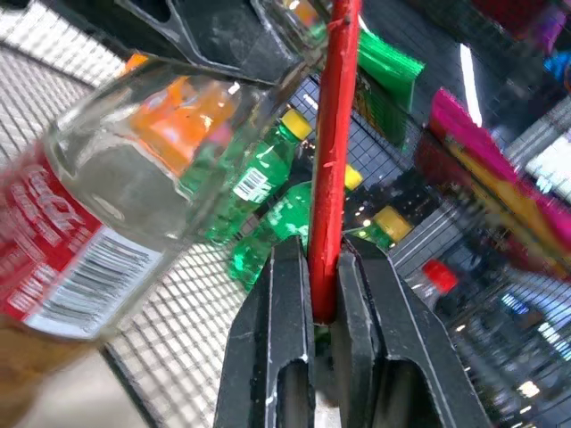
pixel 37,220 camera depth ... 92 mm
pixel 246,60 camera depth ... 86 mm
pixel 430,340 camera depth ... 61 mm
pixel 273,295 camera depth ... 70 mm
